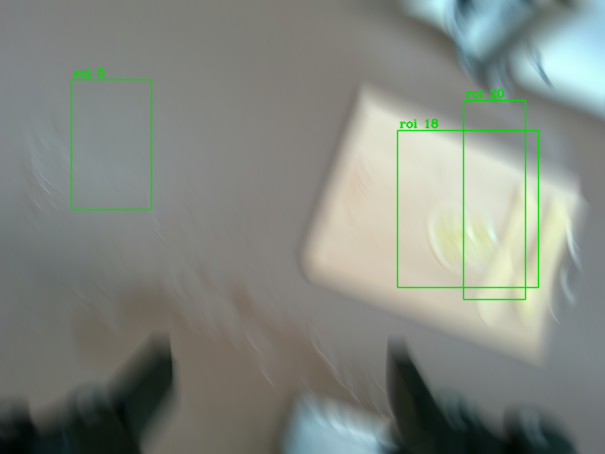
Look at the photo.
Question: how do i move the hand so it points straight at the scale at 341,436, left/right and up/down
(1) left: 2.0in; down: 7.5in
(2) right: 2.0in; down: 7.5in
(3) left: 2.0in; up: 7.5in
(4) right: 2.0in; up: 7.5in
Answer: (2)

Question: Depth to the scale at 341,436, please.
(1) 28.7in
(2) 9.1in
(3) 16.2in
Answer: (3)

